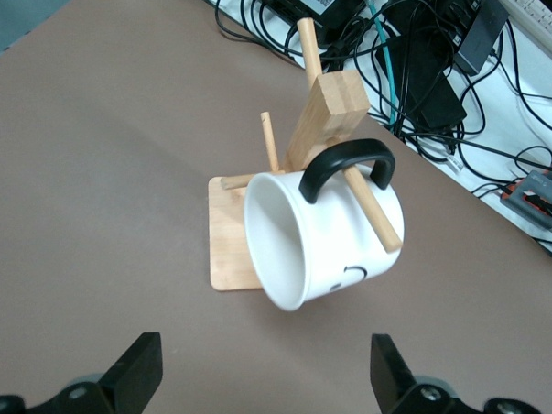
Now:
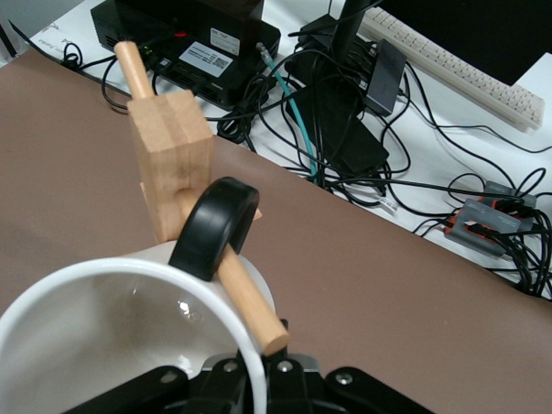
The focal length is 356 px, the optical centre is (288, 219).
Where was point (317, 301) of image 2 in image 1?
hidden
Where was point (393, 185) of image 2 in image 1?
[463, 145]
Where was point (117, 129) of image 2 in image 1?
[223, 53]
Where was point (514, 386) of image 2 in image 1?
[529, 338]
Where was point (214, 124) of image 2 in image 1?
hidden
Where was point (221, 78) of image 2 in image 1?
[322, 16]
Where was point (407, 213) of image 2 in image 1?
[470, 174]
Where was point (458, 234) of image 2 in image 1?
[513, 202]
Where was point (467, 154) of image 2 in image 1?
[544, 126]
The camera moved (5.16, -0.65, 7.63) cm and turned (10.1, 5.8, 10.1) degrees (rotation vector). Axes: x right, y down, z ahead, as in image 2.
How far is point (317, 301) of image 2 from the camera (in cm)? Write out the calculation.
Same point in image 1: hidden, so can't triangulate
Depth ≈ 46.9 cm
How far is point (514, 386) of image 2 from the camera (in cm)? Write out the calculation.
Same point in image 1: (529, 338)
Lens distortion: small
Corrected for the turn = (529, 338) rotated by (-10.1, -5.8, -10.1) degrees = (515, 359)
Shift in y = 359 - 386 = -27 px
Pixels from centre = 359 - 219 = 140 px
Depth = (focal length × move down - pixels from centre × move ahead) / shift = (356 × (-0.65) - 140 × 7.63) / (-27) = (-231.4 - 1068.2) / (-27) = -1299.6 / (-27) = 48.1 cm
